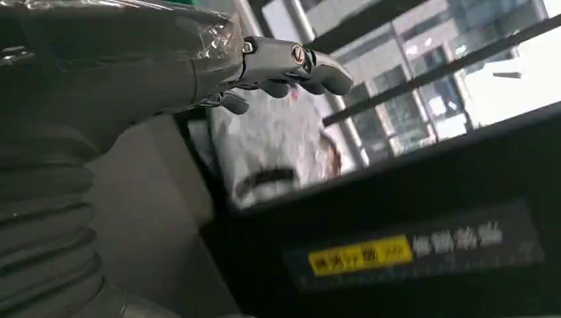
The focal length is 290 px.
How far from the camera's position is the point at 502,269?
19.5cm

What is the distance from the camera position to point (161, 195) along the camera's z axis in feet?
0.931

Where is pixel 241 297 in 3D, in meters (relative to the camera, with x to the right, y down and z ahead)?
(-0.050, 0.145, 0.308)

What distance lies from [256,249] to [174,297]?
3.27 inches

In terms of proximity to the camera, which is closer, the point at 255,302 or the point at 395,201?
the point at 395,201

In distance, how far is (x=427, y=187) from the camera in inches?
7.91

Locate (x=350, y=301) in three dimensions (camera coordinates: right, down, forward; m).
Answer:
(0.057, 0.123, 0.253)

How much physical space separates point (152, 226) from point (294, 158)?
0.666ft

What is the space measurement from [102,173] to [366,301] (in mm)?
251

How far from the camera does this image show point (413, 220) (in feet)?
0.693

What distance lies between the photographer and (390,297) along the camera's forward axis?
236 mm

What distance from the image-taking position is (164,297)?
24.4 cm

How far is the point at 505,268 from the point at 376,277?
0.089 m

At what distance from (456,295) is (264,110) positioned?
1.024 ft

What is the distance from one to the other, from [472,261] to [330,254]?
0.347 feet

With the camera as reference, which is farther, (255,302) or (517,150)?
(255,302)

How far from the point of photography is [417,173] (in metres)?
0.202

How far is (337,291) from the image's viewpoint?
255mm

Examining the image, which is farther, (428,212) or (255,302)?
(255,302)

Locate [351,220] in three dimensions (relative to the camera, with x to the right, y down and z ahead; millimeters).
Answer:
(52, 46, 232)

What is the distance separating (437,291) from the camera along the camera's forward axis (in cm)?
21.8
